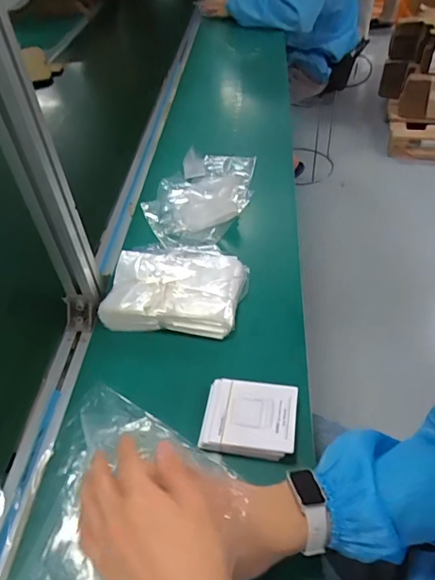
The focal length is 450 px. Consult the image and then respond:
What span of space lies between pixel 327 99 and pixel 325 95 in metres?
0.073

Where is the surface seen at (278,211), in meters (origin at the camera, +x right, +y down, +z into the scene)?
(0.118, -0.151, 0.862)

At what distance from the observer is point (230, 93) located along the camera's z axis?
142.3 centimetres

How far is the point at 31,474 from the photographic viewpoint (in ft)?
1.623

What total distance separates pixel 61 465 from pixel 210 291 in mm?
285

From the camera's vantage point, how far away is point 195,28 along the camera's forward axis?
165.0cm

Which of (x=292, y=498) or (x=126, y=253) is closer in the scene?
(x=292, y=498)

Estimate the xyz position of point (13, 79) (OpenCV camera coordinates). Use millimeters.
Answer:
(-200, -205, 441)

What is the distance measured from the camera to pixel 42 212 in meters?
0.540

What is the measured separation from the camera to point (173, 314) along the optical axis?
0.605m

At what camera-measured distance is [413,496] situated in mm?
379

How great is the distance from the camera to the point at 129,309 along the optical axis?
2.015 ft

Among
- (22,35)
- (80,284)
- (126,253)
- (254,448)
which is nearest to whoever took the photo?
(254,448)

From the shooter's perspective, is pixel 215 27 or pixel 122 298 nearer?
pixel 122 298

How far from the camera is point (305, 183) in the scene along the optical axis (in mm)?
2512

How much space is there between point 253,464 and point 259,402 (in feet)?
0.222

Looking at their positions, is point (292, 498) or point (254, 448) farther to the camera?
point (254, 448)

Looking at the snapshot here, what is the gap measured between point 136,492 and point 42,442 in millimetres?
246

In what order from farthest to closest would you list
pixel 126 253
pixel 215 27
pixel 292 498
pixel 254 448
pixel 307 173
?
pixel 307 173
pixel 215 27
pixel 126 253
pixel 254 448
pixel 292 498

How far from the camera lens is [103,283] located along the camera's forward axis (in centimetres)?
68.2

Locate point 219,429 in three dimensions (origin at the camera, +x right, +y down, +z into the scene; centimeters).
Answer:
(0.2, 15.5, 49.4)

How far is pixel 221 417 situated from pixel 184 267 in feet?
0.788

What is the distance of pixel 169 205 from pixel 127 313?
0.940ft
